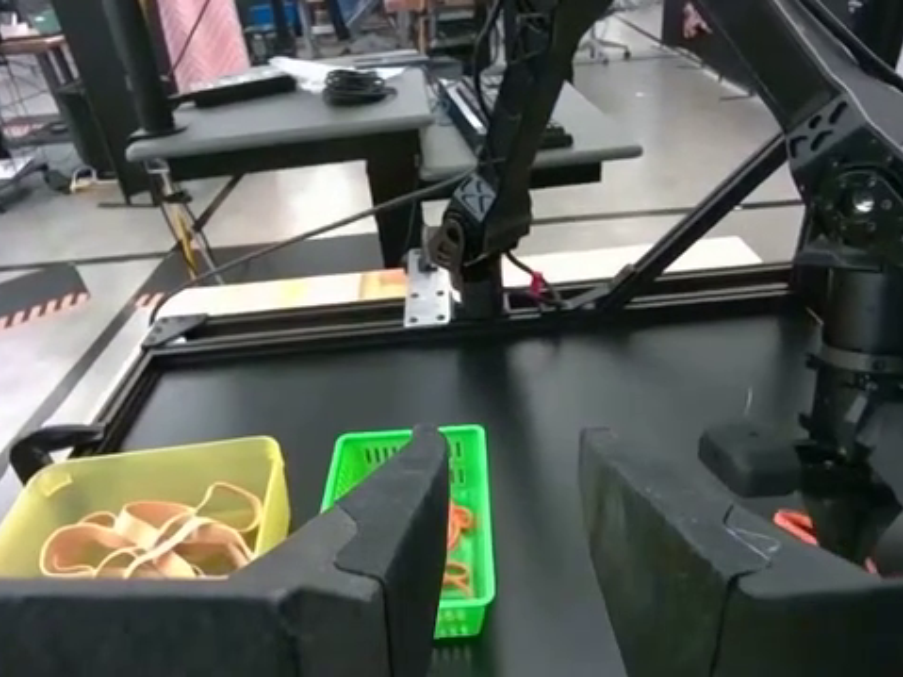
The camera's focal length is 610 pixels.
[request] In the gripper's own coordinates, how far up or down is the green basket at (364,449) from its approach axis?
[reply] 7.2 inches down
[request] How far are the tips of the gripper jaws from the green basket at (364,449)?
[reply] 14.9 inches
